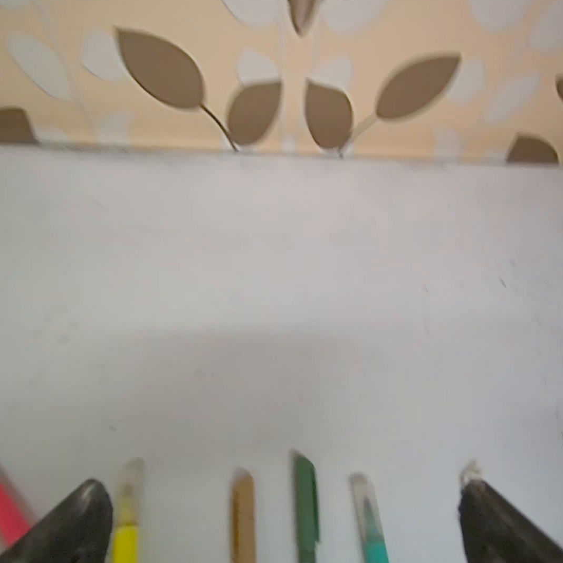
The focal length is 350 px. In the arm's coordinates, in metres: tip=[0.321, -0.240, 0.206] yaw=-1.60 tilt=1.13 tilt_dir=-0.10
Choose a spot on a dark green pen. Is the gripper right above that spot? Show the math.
Dark green pen: at (307, 509)
Going straight down, the gripper lands at: (247, 553)
Offset right in the picture ≈ 0.043 m
Offset up in the picture ≈ 0.025 m
Picture right, in the arm's axes = (cos(yaw), sin(yaw)) = (cos(-1.60), sin(-1.60)) = (-0.029, -1.000)
Picture up, in the arm's axes = (-sin(yaw), cos(yaw)) = (1.000, -0.029)
Move = offset right × picture right + offset up × picture up = 0.043 × (-0.029, -1.000) + 0.025 × (1.000, -0.029) = (0.024, -0.044) m
Goal = tip + move = (0.321, -0.240) + (0.024, -0.044) = (0.345, -0.284) m
Distance to move = √(0.024² + (-0.044)²) = 0.050 m
Lined up (within 0.02 m)? 0.050 ≥ 0.02, so no
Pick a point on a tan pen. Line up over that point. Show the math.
Tan pen: at (244, 532)
Going straight down, the gripper lands at: (247, 553)
Offset right in the picture ≈ -0.002 m
Offset up in the picture ≈ 0.012 m
Picture right, in the arm's axes = (cos(yaw), sin(yaw)) = (cos(-1.60), sin(-1.60)) = (-0.029, -1.000)
Picture up, in the arm's axes = (-sin(yaw), cos(yaw)) = (1.000, -0.029)
Move = offset right × picture right + offset up × picture up = -0.002 × (-0.029, -1.000) + 0.012 × (1.000, -0.029) = (0.012, 0.002) m
Goal = tip + move = (0.321, -0.240) + (0.012, 0.002) = (0.333, -0.238) m
Distance to move = √(0.012² + 0.002²) = 0.012 m
Already lined up (within 0.02 m)? 0.012 < 0.02, so yes
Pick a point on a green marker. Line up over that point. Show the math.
Green marker: at (375, 544)
Going straight down, the gripper lands at: (247, 553)
Offset right in the picture ≈ 0.094 m
Offset up in the picture ≈ 0.006 m
Picture right, in the arm's axes = (cos(yaw), sin(yaw)) = (cos(-1.60), sin(-1.60)) = (-0.029, -1.000)
Picture up, in the arm's axes = (-sin(yaw), cos(yaw)) = (1.000, -0.029)
Move = offset right × picture right + offset up × picture up = 0.094 × (-0.029, -1.000) + 0.006 × (1.000, -0.029) = (0.003, -0.094) m
Goal = tip + move = (0.321, -0.240) + (0.003, -0.094) = (0.324, -0.334) m
Distance to move = √(0.003² + (-0.094)²) = 0.094 m
Already lined up (within 0.02 m)? 0.094 ≥ 0.02, so no
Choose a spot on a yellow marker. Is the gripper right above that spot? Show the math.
Yellow marker: at (124, 553)
Going straight down, the gripper lands at: (247, 553)
Offset right in the picture ≈ -0.081 m
Offset up in the picture ≈ 0.001 m
Picture right, in the arm's axes = (cos(yaw), sin(yaw)) = (cos(-1.60), sin(-1.60)) = (-0.029, -1.000)
Picture up, in the arm's axes = (-sin(yaw), cos(yaw)) = (1.000, -0.029)
Move = offset right × picture right + offset up × picture up = -0.081 × (-0.029, -1.000) + 0.001 × (1.000, -0.029) = (0.003, 0.081) m
Goal = tip + move = (0.321, -0.240) + (0.003, 0.081) = (0.324, -0.159) m
Distance to move = √(0.003² + 0.081²) = 0.081 m
Lined up (within 0.02 m)? 0.081 ≥ 0.02, so no
